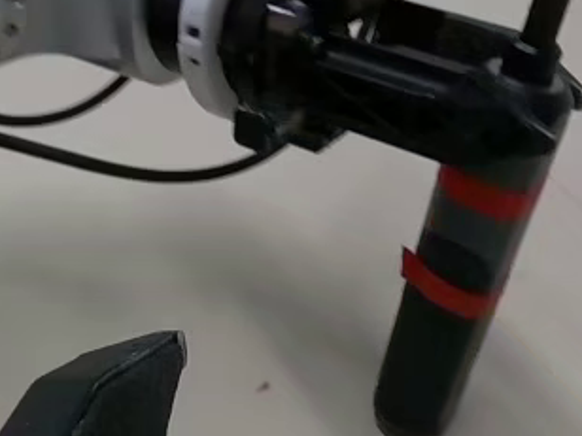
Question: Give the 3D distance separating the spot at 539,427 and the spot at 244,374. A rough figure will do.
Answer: 123 mm

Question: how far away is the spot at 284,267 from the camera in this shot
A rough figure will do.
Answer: 352 mm

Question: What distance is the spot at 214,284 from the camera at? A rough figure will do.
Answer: 342 mm

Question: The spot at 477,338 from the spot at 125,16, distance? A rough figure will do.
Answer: 158 mm

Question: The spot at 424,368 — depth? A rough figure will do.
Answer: 254 mm

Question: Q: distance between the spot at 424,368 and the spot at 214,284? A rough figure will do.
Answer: 122 mm

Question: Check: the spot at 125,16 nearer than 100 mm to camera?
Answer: no

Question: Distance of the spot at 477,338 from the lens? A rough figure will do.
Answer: 249 mm

